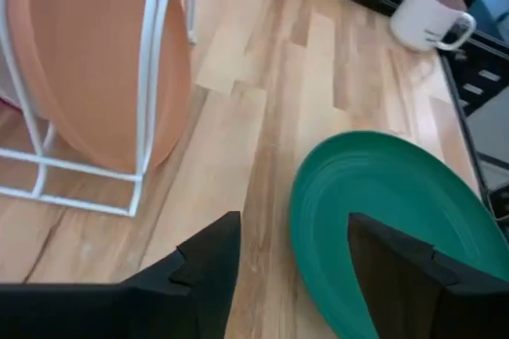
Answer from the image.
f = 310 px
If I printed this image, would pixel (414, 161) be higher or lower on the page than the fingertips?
higher

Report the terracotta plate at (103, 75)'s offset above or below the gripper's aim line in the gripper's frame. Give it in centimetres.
4.7 centimeters up

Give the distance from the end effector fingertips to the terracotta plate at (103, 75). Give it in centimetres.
approx. 18.4 centimeters

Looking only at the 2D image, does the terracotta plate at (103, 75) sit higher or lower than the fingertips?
higher

